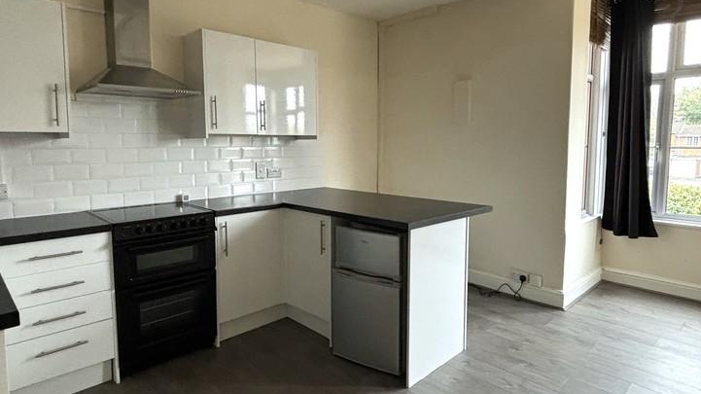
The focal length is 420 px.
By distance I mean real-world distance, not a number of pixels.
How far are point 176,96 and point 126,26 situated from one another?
513 mm

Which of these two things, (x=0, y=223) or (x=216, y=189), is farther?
(x=216, y=189)

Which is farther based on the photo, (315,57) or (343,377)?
(315,57)

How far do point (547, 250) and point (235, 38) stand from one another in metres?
3.01

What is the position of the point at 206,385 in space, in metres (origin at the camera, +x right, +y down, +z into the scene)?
(-0.82, 1.06, 2.41)

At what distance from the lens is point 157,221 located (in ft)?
7.95

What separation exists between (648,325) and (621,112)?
182cm

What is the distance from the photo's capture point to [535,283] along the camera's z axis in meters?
3.67

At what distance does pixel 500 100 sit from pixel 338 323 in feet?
7.81

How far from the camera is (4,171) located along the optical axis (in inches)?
94.5

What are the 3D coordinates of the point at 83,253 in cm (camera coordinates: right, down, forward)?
(-141, 29, 220)

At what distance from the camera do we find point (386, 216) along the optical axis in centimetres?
239

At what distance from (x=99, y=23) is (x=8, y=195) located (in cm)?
121

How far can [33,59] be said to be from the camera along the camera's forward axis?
223cm

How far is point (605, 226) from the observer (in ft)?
13.3

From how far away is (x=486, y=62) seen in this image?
3.75 meters

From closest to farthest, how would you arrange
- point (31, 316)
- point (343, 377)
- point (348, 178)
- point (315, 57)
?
point (31, 316) → point (343, 377) → point (315, 57) → point (348, 178)

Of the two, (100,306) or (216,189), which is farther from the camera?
(216,189)

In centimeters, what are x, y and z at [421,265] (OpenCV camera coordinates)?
(40, 38, 239)

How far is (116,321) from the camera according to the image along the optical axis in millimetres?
2349

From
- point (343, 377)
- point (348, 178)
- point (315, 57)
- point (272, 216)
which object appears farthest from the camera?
point (348, 178)

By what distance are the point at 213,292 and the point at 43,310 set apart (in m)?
0.91

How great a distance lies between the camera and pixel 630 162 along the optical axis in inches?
150
